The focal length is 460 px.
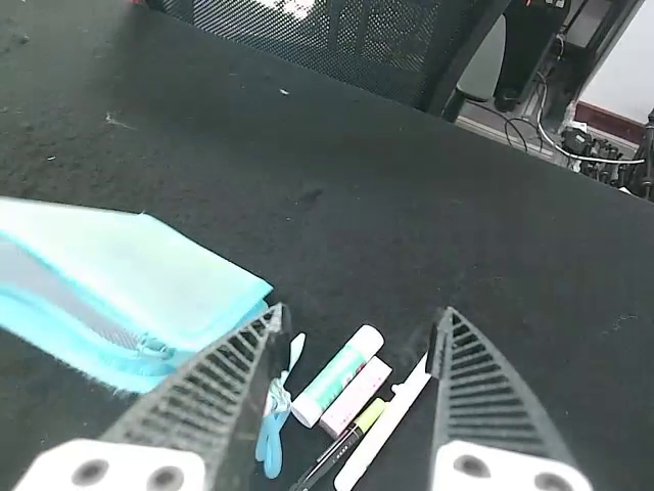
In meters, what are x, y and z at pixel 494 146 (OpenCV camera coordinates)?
(0.171, -0.093, 0.461)

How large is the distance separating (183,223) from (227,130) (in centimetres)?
11.6

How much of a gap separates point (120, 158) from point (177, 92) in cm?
10.1

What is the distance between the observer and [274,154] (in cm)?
44.3

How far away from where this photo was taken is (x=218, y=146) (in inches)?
17.54

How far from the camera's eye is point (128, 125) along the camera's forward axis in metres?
0.456

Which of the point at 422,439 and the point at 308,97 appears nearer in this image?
the point at 422,439

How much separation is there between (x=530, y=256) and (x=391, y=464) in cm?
20.8

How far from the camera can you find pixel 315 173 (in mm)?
432

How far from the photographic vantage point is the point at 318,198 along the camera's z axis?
0.416m

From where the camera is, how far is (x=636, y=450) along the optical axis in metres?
0.311

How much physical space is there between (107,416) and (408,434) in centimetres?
20.0

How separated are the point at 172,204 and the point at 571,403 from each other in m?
0.349

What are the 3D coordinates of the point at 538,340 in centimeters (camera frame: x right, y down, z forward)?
(16.4, 7.5, 35.2)

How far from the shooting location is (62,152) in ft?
1.416

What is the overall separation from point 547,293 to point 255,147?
0.287 metres

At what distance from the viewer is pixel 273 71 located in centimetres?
51.0

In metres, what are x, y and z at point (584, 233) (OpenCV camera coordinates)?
(0.230, -0.006, 0.408)

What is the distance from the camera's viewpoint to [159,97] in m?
0.479

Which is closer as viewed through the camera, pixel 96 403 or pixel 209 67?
pixel 96 403

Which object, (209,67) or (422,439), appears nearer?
(422,439)
